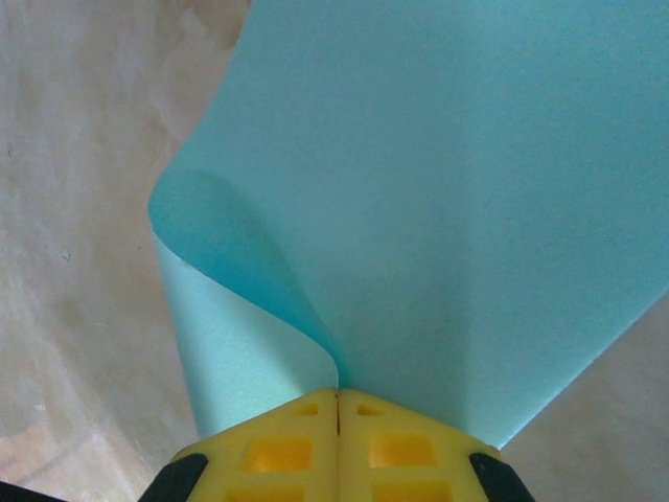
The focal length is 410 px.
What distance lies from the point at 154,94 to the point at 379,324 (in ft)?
0.300

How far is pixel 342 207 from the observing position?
8.7 centimetres

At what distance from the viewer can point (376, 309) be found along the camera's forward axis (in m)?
0.086

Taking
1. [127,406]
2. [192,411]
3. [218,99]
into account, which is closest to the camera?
[218,99]

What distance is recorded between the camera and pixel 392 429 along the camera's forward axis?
0.072 meters

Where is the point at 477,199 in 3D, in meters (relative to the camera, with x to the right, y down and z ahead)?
(0.025, -0.010, 0.072)

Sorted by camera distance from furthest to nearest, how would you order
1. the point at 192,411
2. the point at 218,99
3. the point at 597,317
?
the point at 192,411 > the point at 218,99 > the point at 597,317

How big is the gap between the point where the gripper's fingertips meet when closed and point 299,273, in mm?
32

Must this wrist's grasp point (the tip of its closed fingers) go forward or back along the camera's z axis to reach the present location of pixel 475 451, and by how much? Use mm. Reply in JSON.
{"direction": "back", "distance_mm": 29}

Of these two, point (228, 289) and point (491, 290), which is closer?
point (491, 290)

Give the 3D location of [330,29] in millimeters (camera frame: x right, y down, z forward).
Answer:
(-1, -46, 84)

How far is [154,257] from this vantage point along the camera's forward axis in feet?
0.415

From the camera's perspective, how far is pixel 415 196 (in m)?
0.078

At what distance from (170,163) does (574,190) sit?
0.100 metres

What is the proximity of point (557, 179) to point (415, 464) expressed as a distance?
0.176 ft

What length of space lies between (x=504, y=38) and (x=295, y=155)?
1.83 inches

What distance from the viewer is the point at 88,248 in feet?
0.482

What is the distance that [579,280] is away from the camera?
66 millimetres

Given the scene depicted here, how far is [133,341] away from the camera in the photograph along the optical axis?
13.8cm

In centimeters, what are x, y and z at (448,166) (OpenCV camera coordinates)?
(2.1, -1.6, 7.4)

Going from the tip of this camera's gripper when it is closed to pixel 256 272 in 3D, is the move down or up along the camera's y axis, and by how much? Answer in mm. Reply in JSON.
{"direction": "up", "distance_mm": 31}

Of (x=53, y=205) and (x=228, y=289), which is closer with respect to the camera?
(x=228, y=289)

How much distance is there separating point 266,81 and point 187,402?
96 millimetres

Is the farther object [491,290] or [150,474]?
[150,474]

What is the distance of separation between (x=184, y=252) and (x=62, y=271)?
7.8 centimetres

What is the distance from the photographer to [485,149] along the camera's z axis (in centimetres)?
7.0

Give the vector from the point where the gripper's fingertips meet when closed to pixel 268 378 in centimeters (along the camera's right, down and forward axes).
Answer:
(-1.7, -0.4, 1.0)
